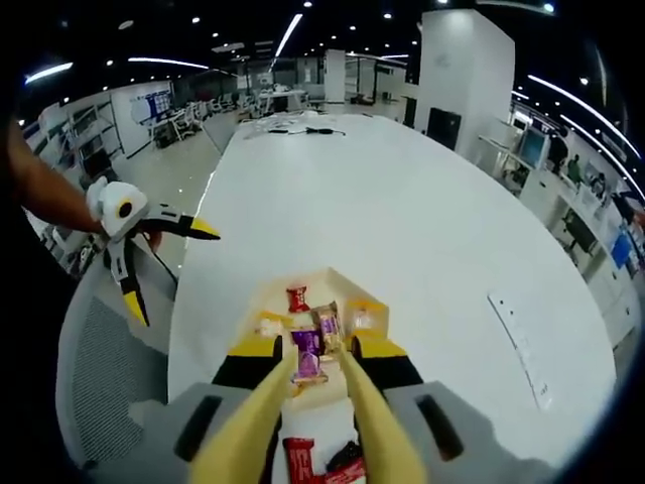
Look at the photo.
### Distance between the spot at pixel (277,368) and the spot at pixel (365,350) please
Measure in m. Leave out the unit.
0.039

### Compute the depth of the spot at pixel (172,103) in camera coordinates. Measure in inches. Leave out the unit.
154.1

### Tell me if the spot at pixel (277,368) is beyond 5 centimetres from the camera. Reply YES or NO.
YES

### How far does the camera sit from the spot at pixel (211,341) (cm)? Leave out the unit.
26.7

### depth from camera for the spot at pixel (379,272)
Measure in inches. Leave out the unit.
14.4

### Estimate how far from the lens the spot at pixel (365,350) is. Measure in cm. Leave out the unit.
8.6

